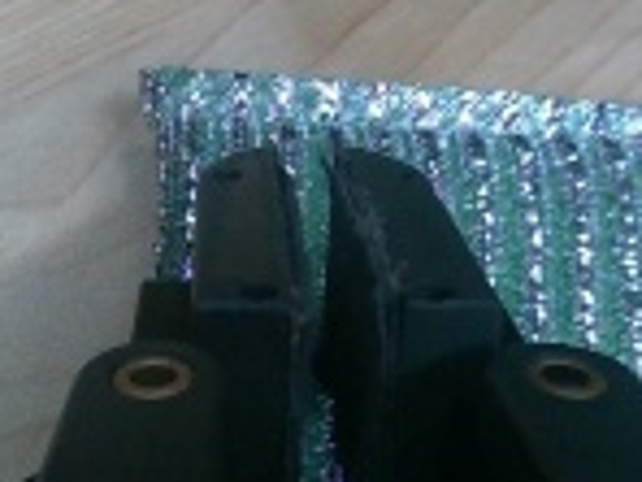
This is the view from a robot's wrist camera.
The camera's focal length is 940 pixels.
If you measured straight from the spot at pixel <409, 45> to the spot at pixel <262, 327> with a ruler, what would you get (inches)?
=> 3.2 inches
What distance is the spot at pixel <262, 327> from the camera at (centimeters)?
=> 7.8 centimeters
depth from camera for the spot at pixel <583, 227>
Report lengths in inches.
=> 5.0 inches
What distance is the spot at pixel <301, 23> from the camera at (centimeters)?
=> 14.5 centimeters
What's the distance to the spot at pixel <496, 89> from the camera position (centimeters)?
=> 14.6 centimeters
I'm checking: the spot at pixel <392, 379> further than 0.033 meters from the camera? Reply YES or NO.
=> YES
